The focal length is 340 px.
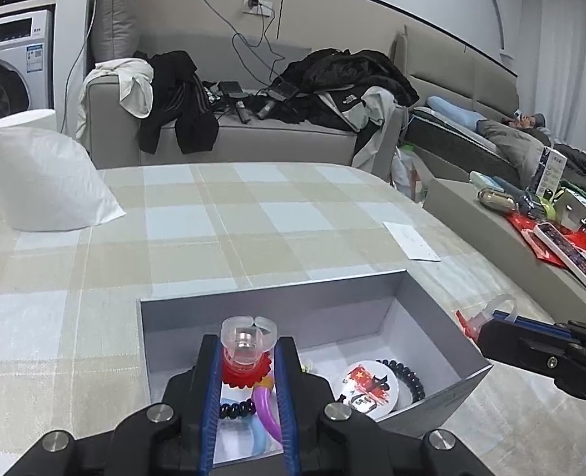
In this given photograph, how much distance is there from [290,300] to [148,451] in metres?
0.150

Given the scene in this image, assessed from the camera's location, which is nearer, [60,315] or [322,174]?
[60,315]

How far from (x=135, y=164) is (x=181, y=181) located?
30.28 inches

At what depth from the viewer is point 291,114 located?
138.2 cm

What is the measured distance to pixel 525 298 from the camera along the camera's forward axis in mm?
367

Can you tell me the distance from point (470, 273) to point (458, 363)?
237 mm

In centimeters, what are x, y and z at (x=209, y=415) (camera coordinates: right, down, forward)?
(-2.0, 4.5, 7.6)

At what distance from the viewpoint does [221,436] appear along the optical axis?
166 millimetres

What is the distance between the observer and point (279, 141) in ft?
4.260

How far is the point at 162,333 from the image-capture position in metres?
0.178

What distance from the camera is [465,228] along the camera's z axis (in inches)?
19.28

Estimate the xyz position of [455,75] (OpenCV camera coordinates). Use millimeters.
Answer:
(1291, -1263, 2237)

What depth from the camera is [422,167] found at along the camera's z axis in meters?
1.888

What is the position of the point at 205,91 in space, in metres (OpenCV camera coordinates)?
(-0.356, -0.636, 1.344)

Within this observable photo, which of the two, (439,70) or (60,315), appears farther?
(439,70)

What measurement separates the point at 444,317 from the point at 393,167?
155.3cm

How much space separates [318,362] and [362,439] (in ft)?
0.546

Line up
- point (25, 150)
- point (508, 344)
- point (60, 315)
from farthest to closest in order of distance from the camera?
point (25, 150), point (60, 315), point (508, 344)

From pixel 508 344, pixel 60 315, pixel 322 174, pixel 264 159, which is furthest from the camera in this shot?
pixel 264 159

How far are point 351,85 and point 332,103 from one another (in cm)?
13.1

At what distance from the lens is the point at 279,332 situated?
0.714 feet

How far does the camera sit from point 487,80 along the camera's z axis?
95.37 inches

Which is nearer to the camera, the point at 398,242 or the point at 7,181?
the point at 7,181
